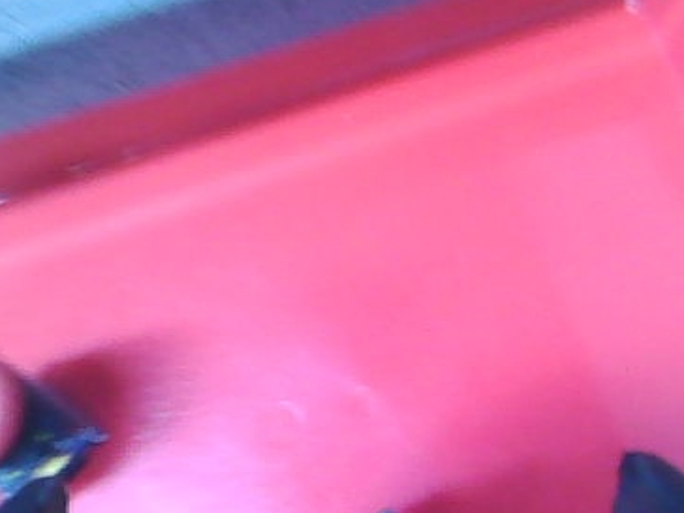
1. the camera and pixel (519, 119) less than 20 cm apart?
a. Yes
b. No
b
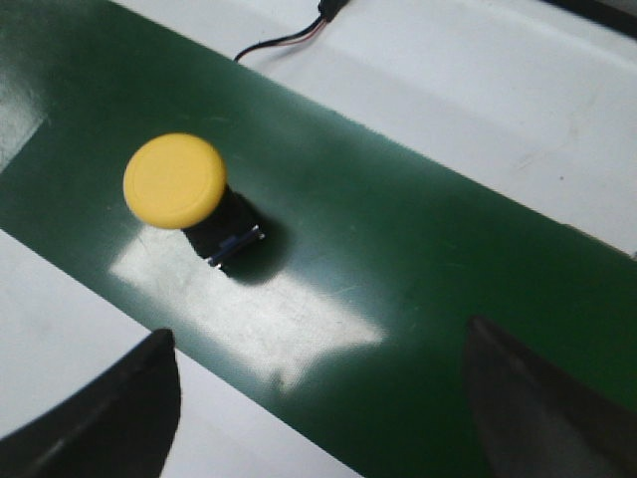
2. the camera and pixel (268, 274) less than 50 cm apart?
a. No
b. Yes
b
